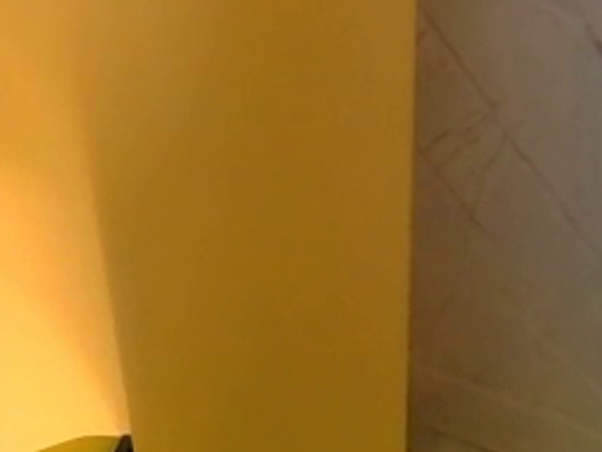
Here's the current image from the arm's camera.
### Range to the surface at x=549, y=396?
About 7.7cm.

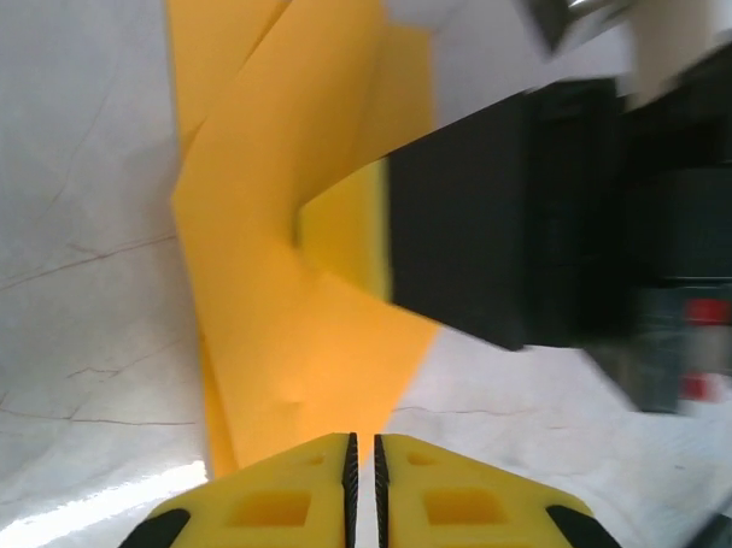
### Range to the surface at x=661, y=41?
About 12.3cm.

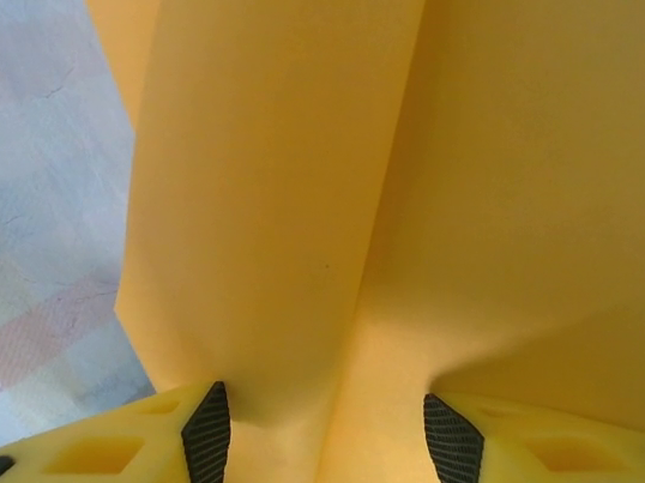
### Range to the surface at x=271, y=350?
About 9.1cm.

